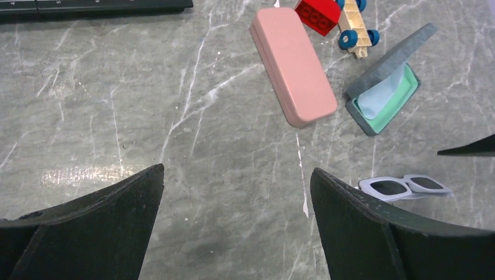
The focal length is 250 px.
How far forward of the tool tip is the light blue cloth at column 373, row 98, along the tool axis?
(A) 0.11 m
(B) 0.22 m
(C) 0.87 m
(D) 0.44 m
(B)
For the next grasp on the lid at column 399, row 53, shift left or shift right?
(A) left
(B) right
(B)
What is the depth value of the lid at column 399, row 53?
(A) 0.94 m
(B) 0.46 m
(C) 0.32 m
(D) 0.66 m
(C)
sideways offset the light blue cloth at column 373, row 98 vs gripper
(A) right 0.20 m
(B) left 0.20 m
(A)
